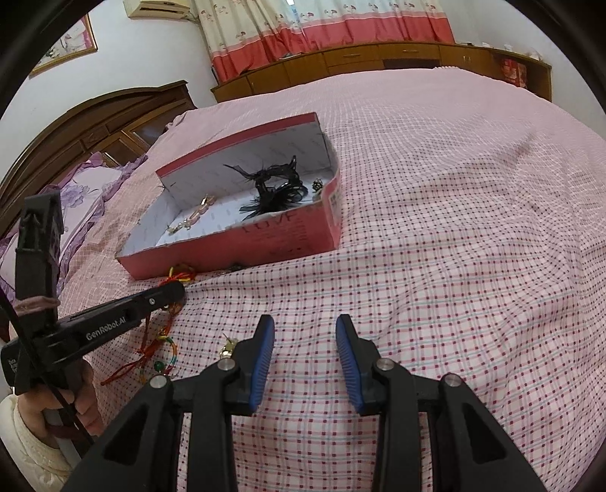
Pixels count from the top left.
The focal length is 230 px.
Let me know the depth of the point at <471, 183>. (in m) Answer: 0.185 meters
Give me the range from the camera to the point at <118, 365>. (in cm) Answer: 16.3 centimeters
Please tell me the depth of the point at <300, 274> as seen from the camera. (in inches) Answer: 6.8 inches
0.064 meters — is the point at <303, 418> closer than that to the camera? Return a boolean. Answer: false
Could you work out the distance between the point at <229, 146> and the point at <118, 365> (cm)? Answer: 29.7 centimeters
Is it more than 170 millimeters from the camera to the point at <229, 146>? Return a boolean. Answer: true
